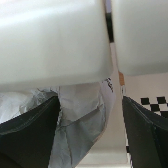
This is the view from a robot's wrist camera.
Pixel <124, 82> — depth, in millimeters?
about 257 mm
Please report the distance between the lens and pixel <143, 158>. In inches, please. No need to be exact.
about 3 in
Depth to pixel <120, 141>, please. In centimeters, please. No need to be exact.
about 20 cm
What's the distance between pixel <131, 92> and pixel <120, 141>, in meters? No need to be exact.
about 0.08 m
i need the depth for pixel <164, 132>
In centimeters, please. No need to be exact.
about 6 cm
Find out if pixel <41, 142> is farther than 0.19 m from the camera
no
